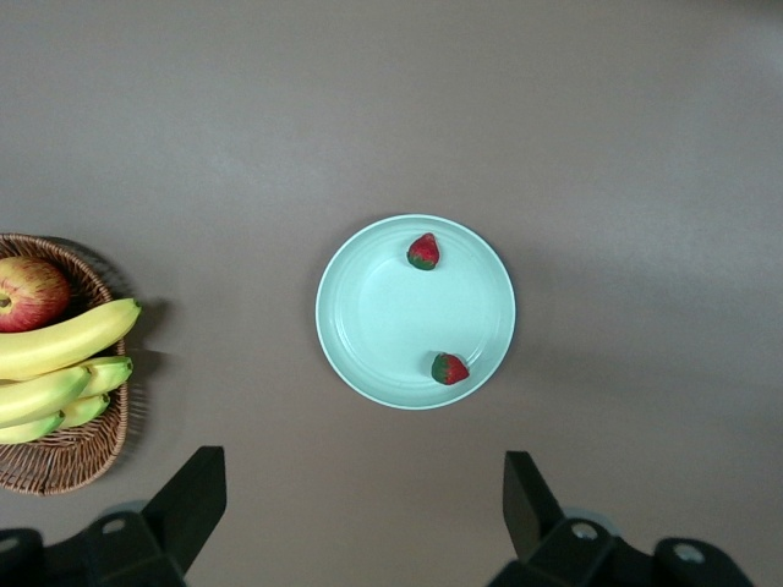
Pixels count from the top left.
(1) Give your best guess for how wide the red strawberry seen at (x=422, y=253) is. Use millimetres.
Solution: 31 millimetres.
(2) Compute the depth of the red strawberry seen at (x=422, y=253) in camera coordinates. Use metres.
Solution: 0.456 metres.
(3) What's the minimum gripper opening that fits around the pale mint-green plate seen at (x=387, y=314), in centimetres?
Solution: 19.8 centimetres.
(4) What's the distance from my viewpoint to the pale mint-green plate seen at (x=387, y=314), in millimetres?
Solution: 495 millimetres.
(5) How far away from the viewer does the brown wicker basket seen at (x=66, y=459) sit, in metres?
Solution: 0.523 metres.
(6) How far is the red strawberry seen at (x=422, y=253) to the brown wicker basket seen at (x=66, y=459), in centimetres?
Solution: 45.5 centimetres.
